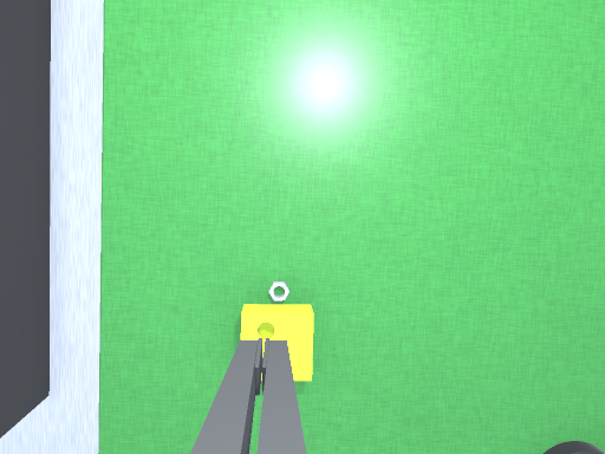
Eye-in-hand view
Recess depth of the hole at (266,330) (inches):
0.7 inches
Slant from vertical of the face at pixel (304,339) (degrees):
90°
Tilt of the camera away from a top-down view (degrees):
5°
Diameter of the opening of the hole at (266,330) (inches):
0.6 inches
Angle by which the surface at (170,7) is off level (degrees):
0°
